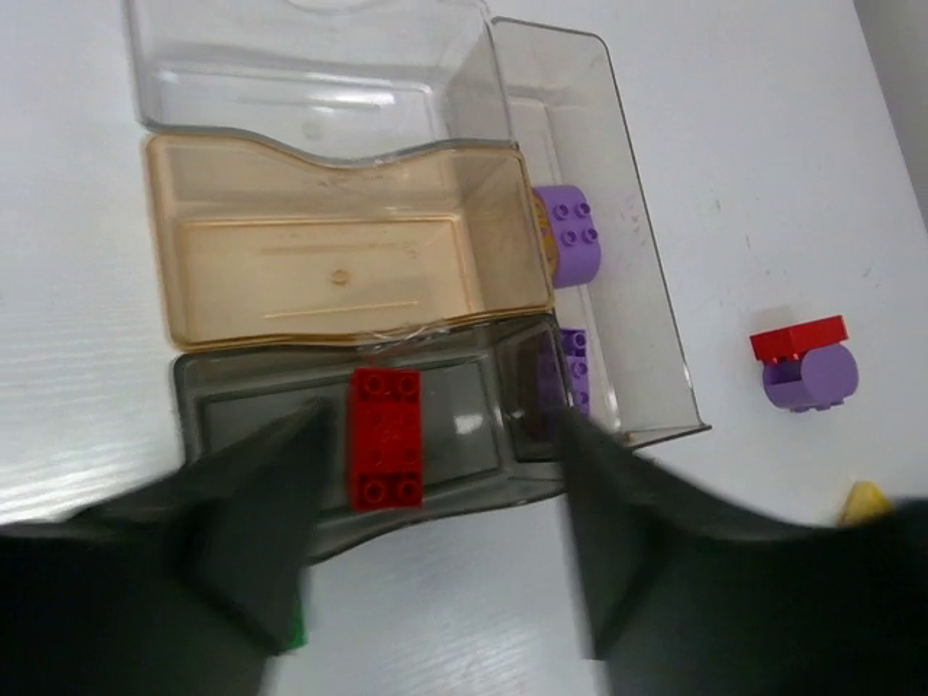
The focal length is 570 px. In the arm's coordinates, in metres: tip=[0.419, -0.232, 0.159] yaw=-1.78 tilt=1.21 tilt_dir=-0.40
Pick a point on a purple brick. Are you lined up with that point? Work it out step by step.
Purple brick: pixel (569, 237)
Going straight down, the gripper lands at: (323, 459)
Gap right in the picture ~ 0.126 m
Gap up in the picture ~ 0.132 m
Picture right, in the arm's axes = (cos(yaw), sin(yaw)) = (cos(-1.78), sin(-1.78)) = (-0.208, -0.978)
Picture up, in the arm's axes = (-sin(yaw), cos(yaw)) = (0.978, -0.208)
Move = gap right * picture right + gap up * picture up = 0.126 * (-0.208, -0.978) + 0.132 * (0.978, -0.208) = (0.103, -0.151) m
New position = tip + move = (0.419, -0.232) + (0.103, -0.151) = (0.522, -0.383) m
Length of the move = sqrt(0.103**2 + (-0.151)**2) = 0.183 m
Lined up (within 0.02 m)? 0.183 >= 0.02, so no
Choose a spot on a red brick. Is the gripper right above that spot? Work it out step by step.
Red brick: pixel (384, 437)
Going straight down, the gripper lands at: (323, 459)
Gap right in the picture ~ 0.022 m
Gap up in the picture ~ 0.010 m
Picture right, in the arm's axes = (cos(yaw), sin(yaw)) = (cos(-1.78), sin(-1.78)) = (-0.208, -0.978)
Picture up, in the arm's axes = (-sin(yaw), cos(yaw)) = (0.978, -0.208)
Move = gap right * picture right + gap up * picture up = 0.022 * (-0.208, -0.978) + 0.010 * (0.978, -0.208) = (0.005, -0.024) m
New position = tip + move = (0.419, -0.232) + (0.005, -0.024) = (0.424, -0.256) m
Length of the move = sqrt(0.005**2 + (-0.024)**2) = 0.025 m
Lined up (within 0.02 m)? 0.025 >= 0.02, so no
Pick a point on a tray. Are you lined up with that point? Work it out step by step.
Tray: pixel (660, 364)
Going straight down, the gripper lands at: (323, 459)
Gap right in the picture ~ 0.181 m
Gap up in the picture ~ 0.060 m
Picture right, in the arm's axes = (cos(yaw), sin(yaw)) = (cos(-1.78), sin(-1.78)) = (-0.208, -0.978)
Picture up, in the arm's axes = (-sin(yaw), cos(yaw)) = (0.978, -0.208)
Move = gap right * picture right + gap up * picture up = 0.181 * (-0.208, -0.978) + 0.060 * (0.978, -0.208) = (0.021, -0.189) m
New position = tip + move = (0.419, -0.232) + (0.021, -0.189) = (0.440, -0.421) m
Length of the move = sqrt(0.021**2 + (-0.189)**2) = 0.190 m
Lined up (within 0.02 m)? 0.190 >= 0.02, so no
